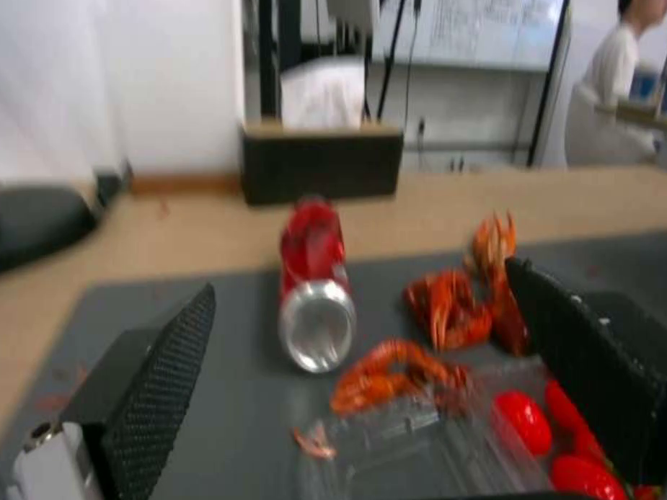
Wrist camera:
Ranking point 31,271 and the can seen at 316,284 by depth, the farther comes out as point 31,271.
